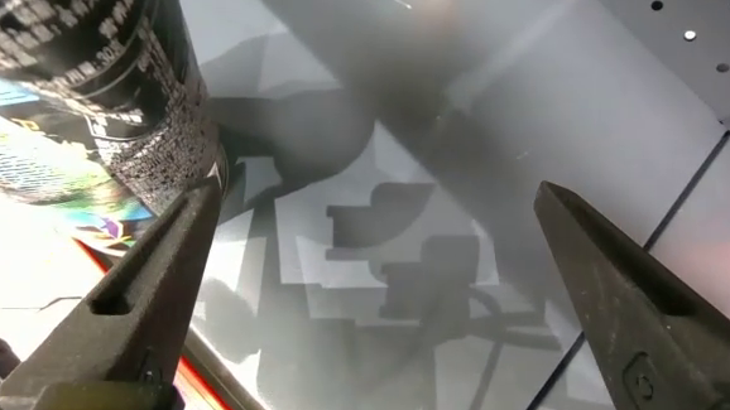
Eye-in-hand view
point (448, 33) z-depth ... 9.5 in
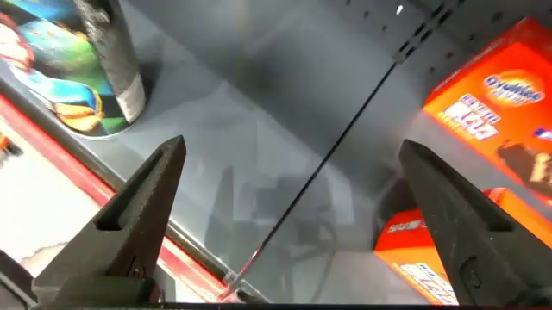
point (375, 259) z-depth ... 9.6 in
